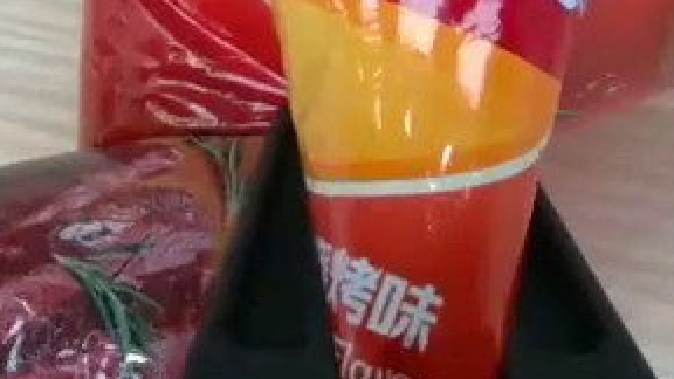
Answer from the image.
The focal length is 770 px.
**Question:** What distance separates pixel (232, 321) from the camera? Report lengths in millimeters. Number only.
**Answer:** 82

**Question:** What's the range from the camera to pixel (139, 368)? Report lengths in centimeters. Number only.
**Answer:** 11.4

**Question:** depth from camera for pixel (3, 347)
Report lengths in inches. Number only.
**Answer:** 4.5

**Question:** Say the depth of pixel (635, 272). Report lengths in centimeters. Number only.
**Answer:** 17.0

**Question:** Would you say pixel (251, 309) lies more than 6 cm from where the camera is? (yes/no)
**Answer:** Yes

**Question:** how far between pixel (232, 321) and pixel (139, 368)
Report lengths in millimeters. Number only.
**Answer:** 38

